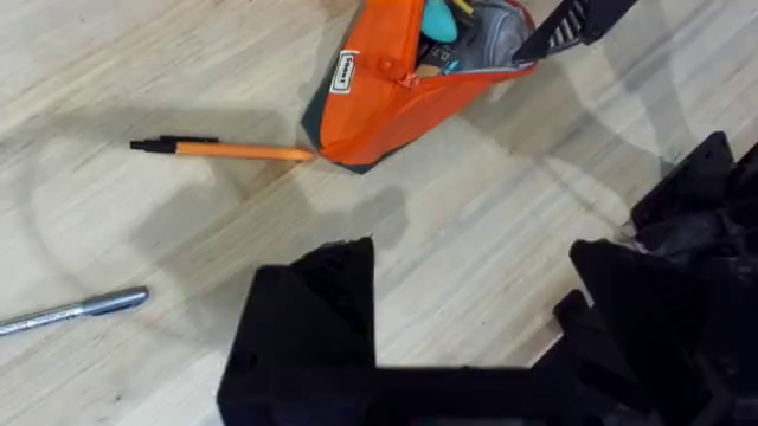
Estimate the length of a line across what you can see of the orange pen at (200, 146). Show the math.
True size ≈ 14.3 cm
Opposite edges: (132, 142), (311, 153)
Size in pixels = sqrt((311 - 132)^2 + (153 - 142)^2) = 179 px
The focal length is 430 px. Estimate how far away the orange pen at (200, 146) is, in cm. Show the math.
Depth = focal length * true size / size in pixels = 430 * 14.3 / 179 = 34.4 cm
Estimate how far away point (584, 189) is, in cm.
52.9
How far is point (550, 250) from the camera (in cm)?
51.7
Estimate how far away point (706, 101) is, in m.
0.599
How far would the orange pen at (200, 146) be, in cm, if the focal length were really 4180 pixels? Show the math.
Depth = focal length * true size / size in pixels = 4180 * 14.3 / 179 = 333.9 cm
